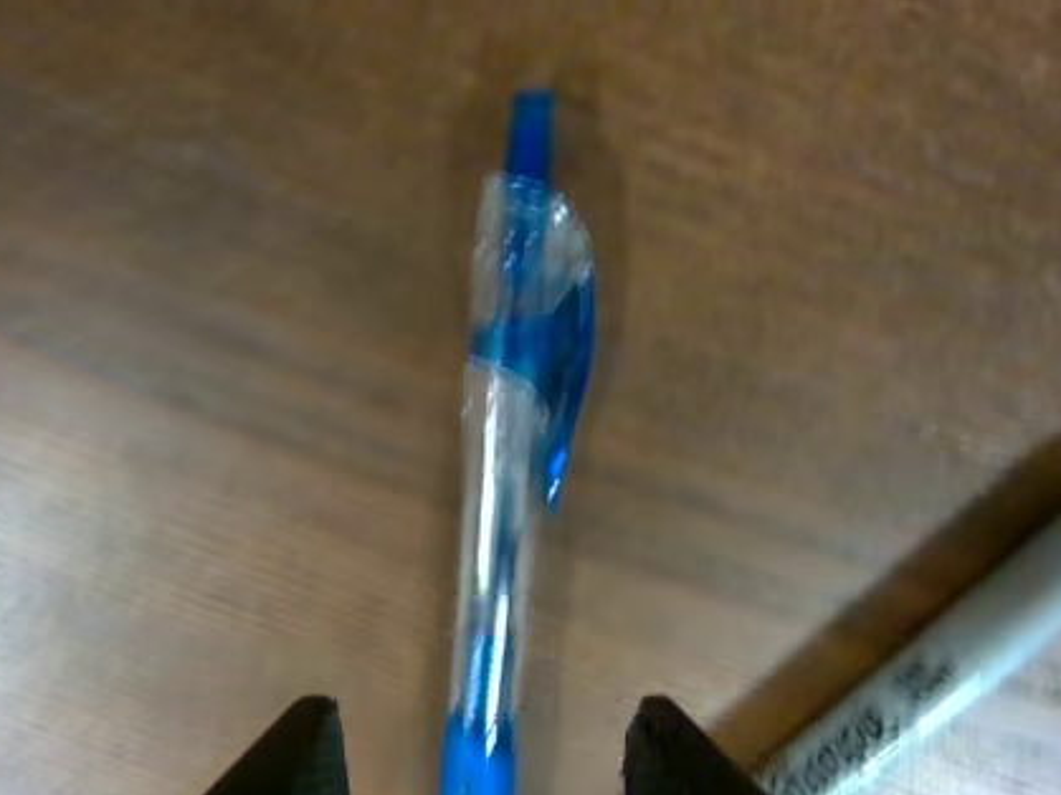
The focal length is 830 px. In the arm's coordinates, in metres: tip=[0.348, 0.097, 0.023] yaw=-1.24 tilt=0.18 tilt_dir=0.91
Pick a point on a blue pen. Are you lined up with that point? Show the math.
Blue pen: pixel (530, 254)
Spot straight below the gripper: (510, 602)
Gap right in the image ≈ 0.002 m
Gap up in the image ≈ 0.053 m
Image right, in the arm's axes = (cos(yaw), sin(yaw)) = (cos(-1.24), sin(-1.24)) = (0.325, -0.946)
Image up, in the arm's axes = (-sin(yaw), cos(yaw)) = (0.946, 0.325)
Move = gap right × image right + gap up × image up = 0.002 × (0.325, -0.946) + 0.053 × (0.946, 0.325) = (0.051, 0.015) m
New position = tip + move = (0.348, 0.097) + (0.051, 0.015) = (0.399, 0.112) m
Distance to move = √(0.051² + 0.015²) = 0.053 m
Lined up (within 0.02 m)? 0.053 ≥ 0.02, so no
